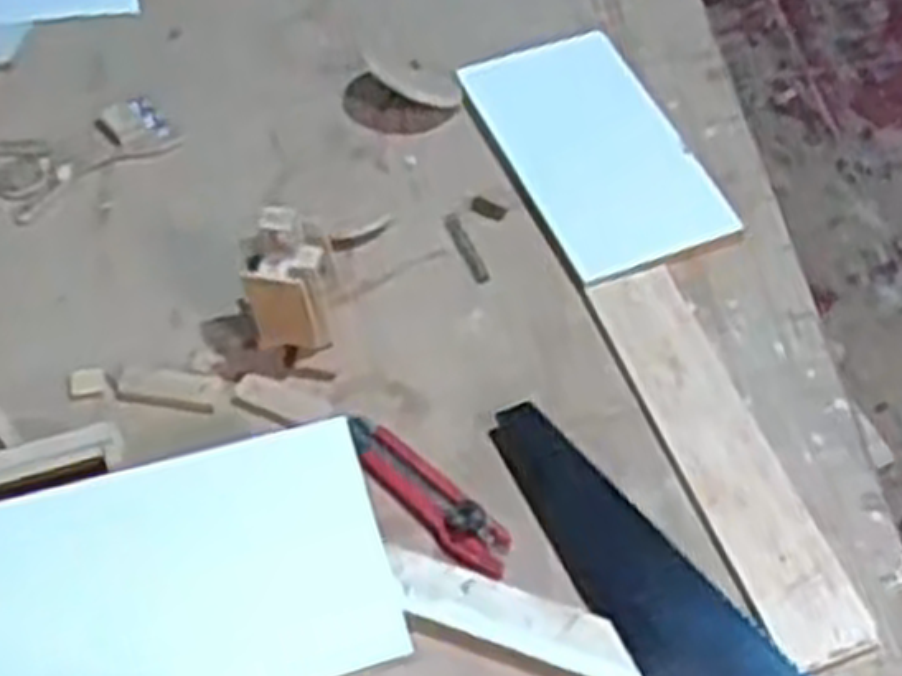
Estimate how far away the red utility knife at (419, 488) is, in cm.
82.9
